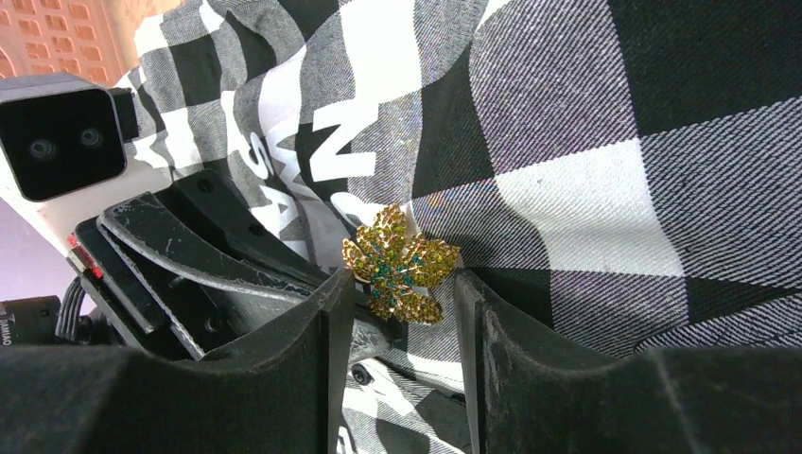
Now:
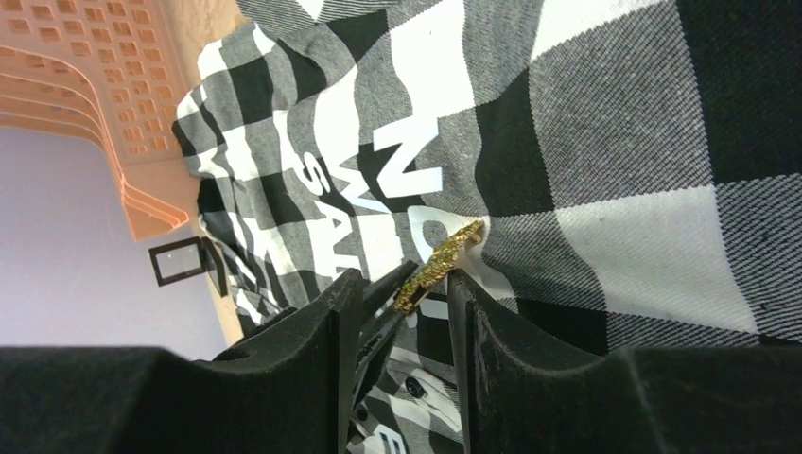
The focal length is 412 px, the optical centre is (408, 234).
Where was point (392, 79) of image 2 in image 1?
[341, 59]
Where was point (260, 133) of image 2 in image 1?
[205, 116]
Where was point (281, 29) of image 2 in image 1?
[229, 1]
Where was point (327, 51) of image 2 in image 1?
[277, 28]
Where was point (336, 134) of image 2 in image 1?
[279, 114]
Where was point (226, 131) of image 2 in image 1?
[166, 113]
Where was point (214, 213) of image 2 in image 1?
hidden
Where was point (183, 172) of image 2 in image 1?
hidden
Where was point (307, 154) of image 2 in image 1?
[253, 134]
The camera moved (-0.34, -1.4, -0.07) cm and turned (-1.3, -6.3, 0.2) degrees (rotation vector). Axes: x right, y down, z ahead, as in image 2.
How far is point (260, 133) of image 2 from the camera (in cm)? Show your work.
In image 1: (205, 116)
Lens distortion: small
Corrected for the turn = (205, 116) rotated by (1.3, 6.3, -0.2) degrees = (257, 112)
Parallax in y = 112 - 133 = -21 px
Pixels from centre = 112 - 234 = -122 px
Depth = (focal length × move down - pixels from centre × move ahead) / parallax = (412 × (-1.4) - (-122) × (-0.07)) / (-21) = (-576.8 - 8.54) / (-21) = -585.34 / (-21) = 27.9 cm
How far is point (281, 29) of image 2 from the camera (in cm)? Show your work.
In image 1: (229, 1)
Lens distortion: small
Corrected for the turn = (229, 1) rotated by (1.3, 6.3, -0.2) degrees = (278, -1)
Parallax in y = -1 - 29 = -30 px
Pixels from centre = -1 - 234 = -235 px
Depth = (focal length × move down - pixels from centre × move ahead) / parallax = (412 × (-1.4) - (-235) × (-0.07)) / (-30) = (-576.8 - 16.45) / (-30) = -593.25 / (-30) = 19.8 cm
